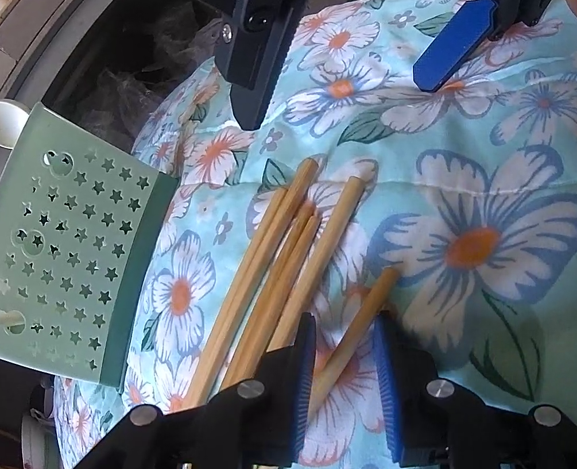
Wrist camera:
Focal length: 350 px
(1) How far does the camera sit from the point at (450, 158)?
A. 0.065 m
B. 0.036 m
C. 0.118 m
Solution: C. 0.118 m
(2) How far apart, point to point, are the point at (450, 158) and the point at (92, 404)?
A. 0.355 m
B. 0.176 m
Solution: A. 0.355 m
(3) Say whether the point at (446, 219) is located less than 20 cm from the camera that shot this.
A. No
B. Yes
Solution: B. Yes
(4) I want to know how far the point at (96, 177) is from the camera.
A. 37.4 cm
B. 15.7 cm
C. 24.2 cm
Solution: C. 24.2 cm
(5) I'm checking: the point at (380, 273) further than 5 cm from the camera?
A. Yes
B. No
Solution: A. Yes
